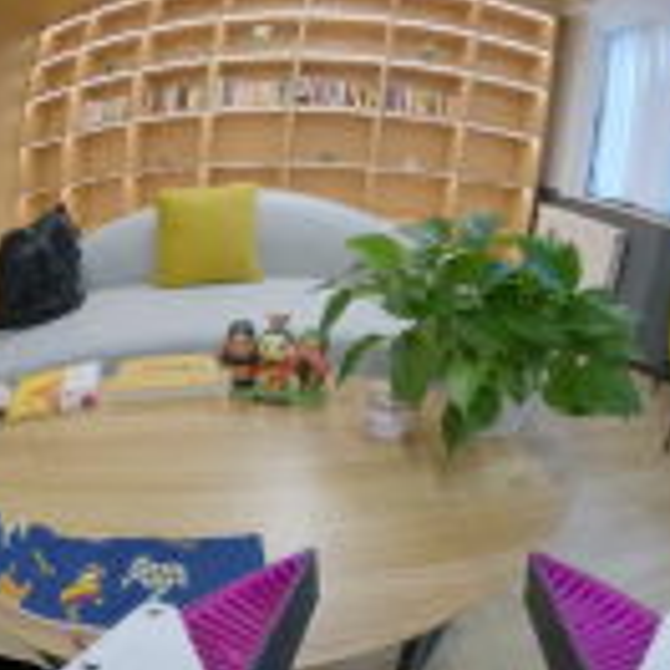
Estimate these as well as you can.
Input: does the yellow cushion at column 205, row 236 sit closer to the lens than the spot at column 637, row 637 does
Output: no
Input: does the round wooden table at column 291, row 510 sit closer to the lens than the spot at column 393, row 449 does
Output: yes
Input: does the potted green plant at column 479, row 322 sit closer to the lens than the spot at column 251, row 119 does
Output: yes
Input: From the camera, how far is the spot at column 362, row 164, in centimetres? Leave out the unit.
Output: 289.1
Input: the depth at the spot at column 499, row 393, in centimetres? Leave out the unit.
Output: 47.7
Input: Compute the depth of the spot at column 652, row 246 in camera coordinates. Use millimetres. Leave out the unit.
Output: 1969
